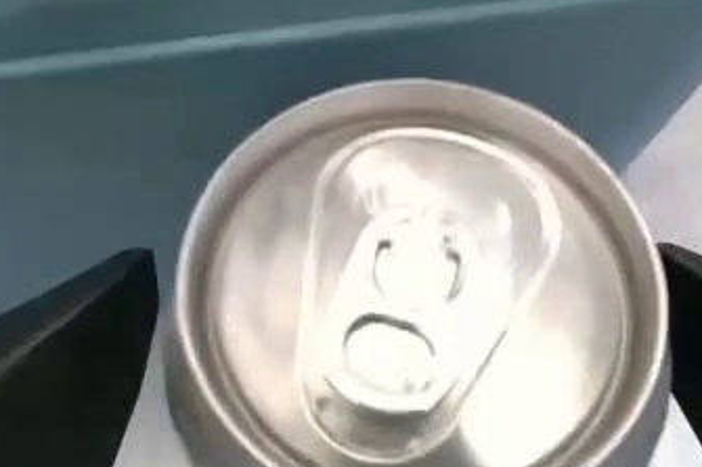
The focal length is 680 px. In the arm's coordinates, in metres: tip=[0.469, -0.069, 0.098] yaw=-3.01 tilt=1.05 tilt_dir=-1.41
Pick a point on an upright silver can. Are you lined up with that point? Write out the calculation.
Upright silver can: pixel (420, 304)
Spot straight below the gripper: (406, 290)
Error right in the image ≈ 0.000 m
Error up in the image ≈ -0.014 m
Image right, in the arm's axes = (cos(yaw), sin(yaw)) = (cos(-3.01), sin(-3.01)) = (-0.991, -0.131)
Image up, in the arm's axes = (-sin(yaw), cos(yaw)) = (0.131, -0.991)
Move = error right × image right + error up × image up = 0.000 × (-0.991, -0.131) + (-0.014) × (0.131, -0.991) = (-0.002, 0.014) m
Target = tip + move = (0.469, -0.069) + (-0.002, 0.014) = (0.467, -0.055) m
Length of the move = √((-0.002)² + 0.014²) = 0.014 m
Lined up (within 0.02 m)? 0.014 < 0.02, so yes
